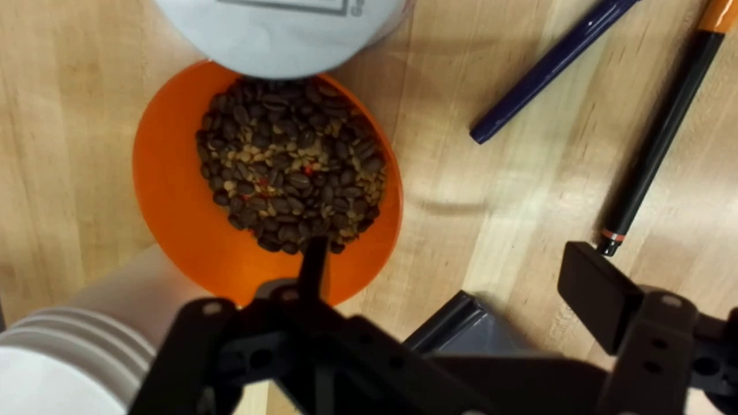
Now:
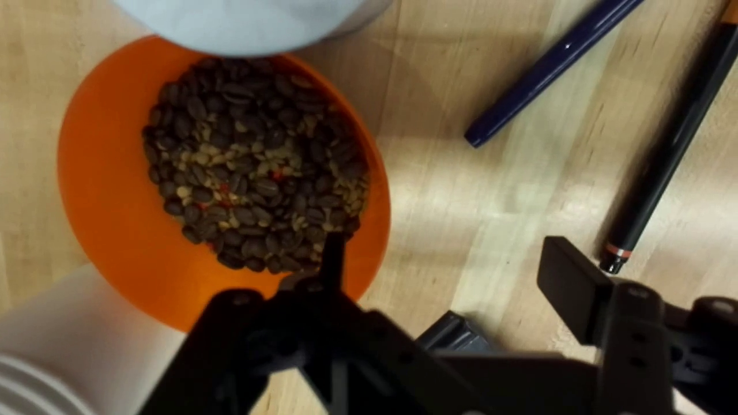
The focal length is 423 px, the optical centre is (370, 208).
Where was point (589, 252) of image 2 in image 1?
[588, 237]
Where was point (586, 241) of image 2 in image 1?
[584, 227]
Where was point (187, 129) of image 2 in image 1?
[233, 133]
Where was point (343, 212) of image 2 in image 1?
[364, 202]
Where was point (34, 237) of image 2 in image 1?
[104, 226]
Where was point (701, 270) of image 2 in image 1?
[693, 254]
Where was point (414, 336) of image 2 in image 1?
[429, 314]
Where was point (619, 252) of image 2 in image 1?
[613, 236]
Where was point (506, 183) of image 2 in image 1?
[509, 175]
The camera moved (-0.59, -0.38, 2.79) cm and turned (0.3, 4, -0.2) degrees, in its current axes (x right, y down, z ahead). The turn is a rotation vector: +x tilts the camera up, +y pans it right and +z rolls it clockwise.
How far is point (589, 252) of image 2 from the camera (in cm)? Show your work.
In image 1: (588, 237)
Lens distortion: small
Corrected for the turn = (588, 237) rotated by (-0.3, -4, 0.2) degrees = (552, 239)
Shift in x = 552 - 589 = -37 px
Pixels from centre = 552 - 370 = 182 px
Depth = (focal length * move right - pixels from centre * move ahead) / shift = (423 * (-0.59) - 182 * 2.79) / (-37) = (-249.57 - 507.78) / (-37) = -757.35 / (-37) = 20.5 cm
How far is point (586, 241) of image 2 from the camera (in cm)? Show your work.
In image 1: (584, 227)
Lens distortion: small
Corrected for the turn = (584, 227) rotated by (-0.3, -4, 0.2) degrees = (548, 229)
Shift in x = 548 - 586 = -38 px
Pixels from centre = 548 - 370 = 178 px
Depth = (focal length * move right - pixels from centre * move ahead) / shift = (423 * (-0.59) - 178 * 2.79) / (-38) = (-249.57 - 496.62) / (-38) = -746.19 / (-38) = 19.6 cm
